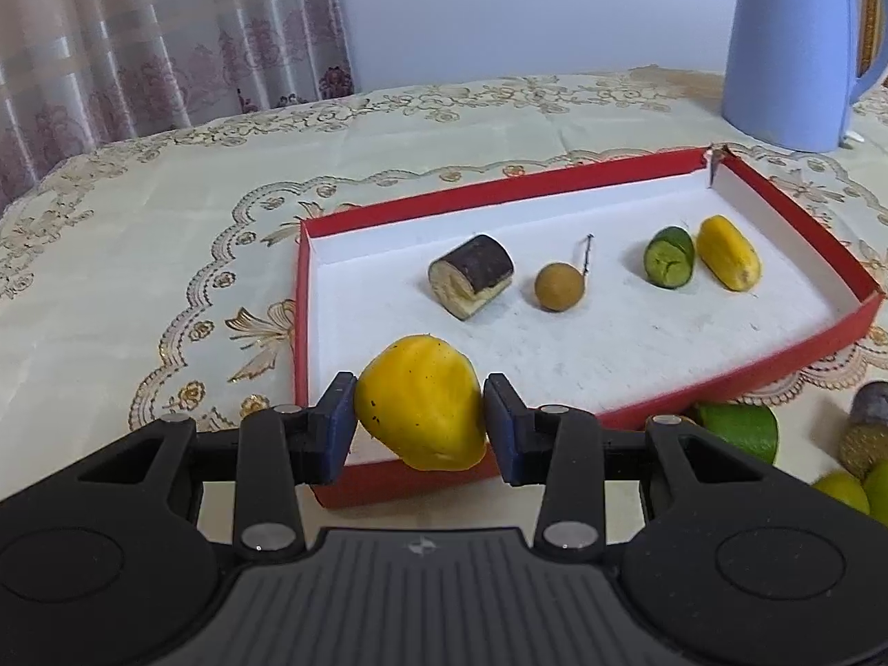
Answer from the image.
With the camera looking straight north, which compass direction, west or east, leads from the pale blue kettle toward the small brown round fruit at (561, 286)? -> west
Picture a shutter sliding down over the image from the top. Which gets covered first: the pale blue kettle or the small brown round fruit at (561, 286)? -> the pale blue kettle
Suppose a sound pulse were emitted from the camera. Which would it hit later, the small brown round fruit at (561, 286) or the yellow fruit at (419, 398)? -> the small brown round fruit
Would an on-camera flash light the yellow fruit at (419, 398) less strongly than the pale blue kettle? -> no
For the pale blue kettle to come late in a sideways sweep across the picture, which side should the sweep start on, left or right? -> left
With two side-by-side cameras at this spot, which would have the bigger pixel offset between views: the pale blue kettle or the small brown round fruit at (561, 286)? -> the small brown round fruit
